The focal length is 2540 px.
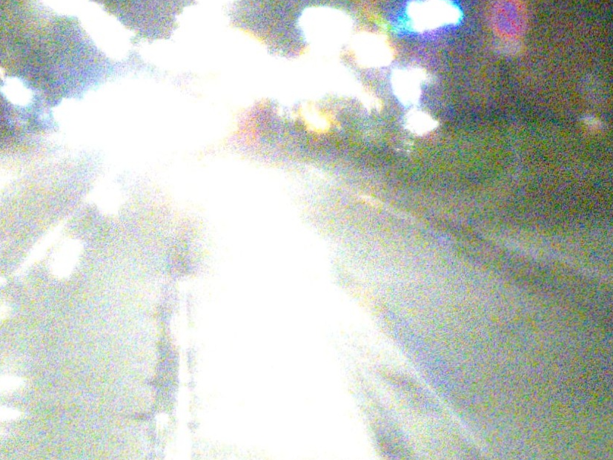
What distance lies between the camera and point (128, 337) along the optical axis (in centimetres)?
1621

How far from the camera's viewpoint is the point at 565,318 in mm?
18118

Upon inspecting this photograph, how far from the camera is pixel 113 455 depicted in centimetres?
1068

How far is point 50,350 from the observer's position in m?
14.9

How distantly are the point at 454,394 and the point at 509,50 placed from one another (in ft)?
69.8

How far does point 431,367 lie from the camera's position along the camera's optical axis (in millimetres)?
15159

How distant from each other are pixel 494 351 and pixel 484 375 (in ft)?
6.22

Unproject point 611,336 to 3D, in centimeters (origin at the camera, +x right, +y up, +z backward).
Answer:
(199, -69, -1672)

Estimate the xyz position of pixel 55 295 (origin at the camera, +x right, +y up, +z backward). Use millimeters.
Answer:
(-1872, -487, -18910)

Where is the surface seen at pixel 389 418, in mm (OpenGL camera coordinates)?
(393, -886, -12085)

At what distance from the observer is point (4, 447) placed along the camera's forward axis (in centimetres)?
1079

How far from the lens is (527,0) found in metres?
34.3

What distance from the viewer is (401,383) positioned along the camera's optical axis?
44.0 feet

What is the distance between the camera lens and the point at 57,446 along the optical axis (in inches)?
428

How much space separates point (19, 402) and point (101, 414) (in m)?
0.66

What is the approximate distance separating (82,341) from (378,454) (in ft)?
16.4
